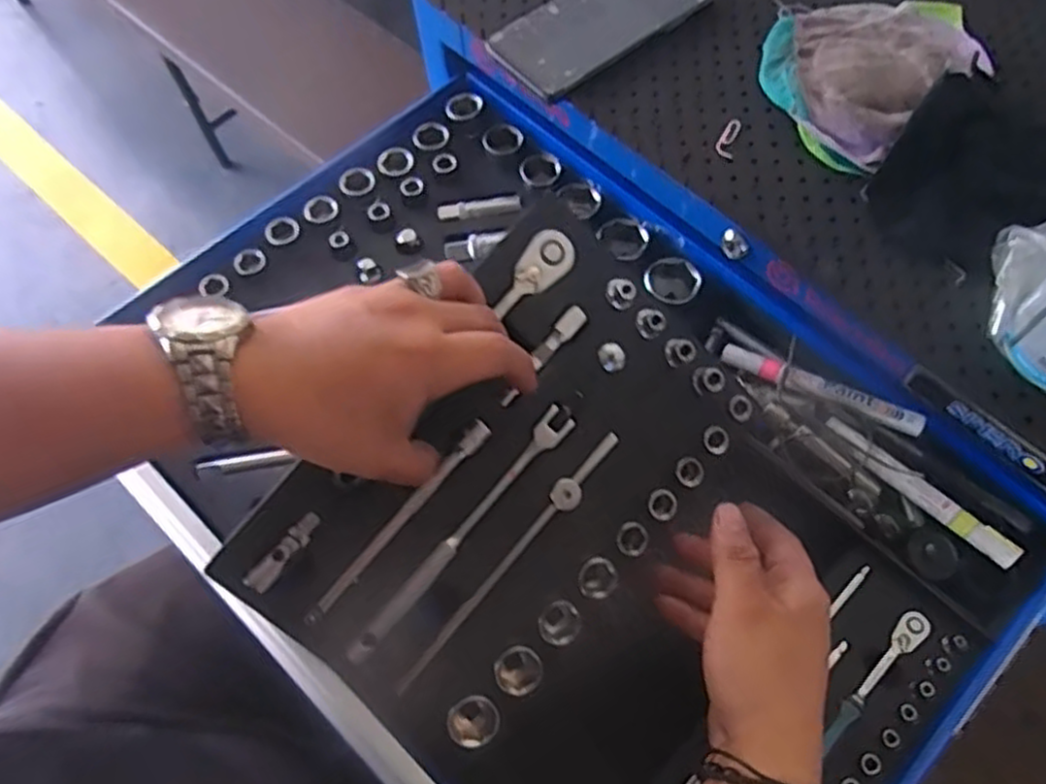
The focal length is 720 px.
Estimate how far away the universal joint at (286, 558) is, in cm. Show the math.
Edges: (318, 516), (250, 589)
Physical size ≈ 5.5 cm
Size in pixels = sqrt((318 - 250)^2 + (589 - 516)^2) = 100 px
Depth = focal length * physical size / size in pixels = 720 * 5.5 / 100 = 39.6 cm
